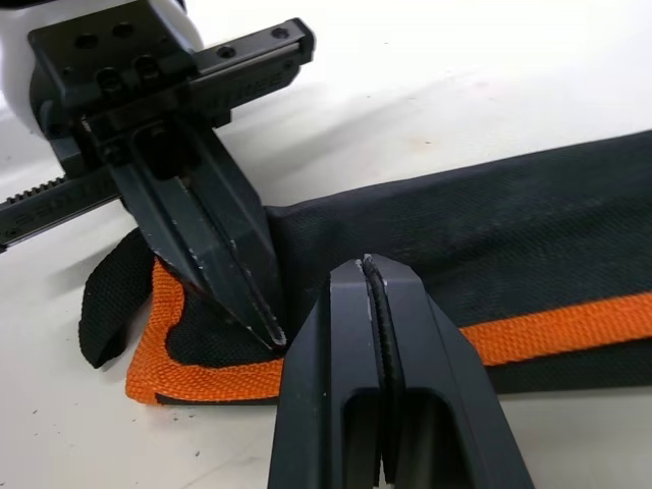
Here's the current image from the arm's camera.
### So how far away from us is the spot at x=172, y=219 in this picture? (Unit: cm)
11.1

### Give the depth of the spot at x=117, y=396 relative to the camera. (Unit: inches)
4.7

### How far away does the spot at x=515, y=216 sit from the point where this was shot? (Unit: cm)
12.1

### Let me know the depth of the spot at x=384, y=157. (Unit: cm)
16.8

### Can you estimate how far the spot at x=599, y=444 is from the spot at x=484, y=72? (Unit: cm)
15.8

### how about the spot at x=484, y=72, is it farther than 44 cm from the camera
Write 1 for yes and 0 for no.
0

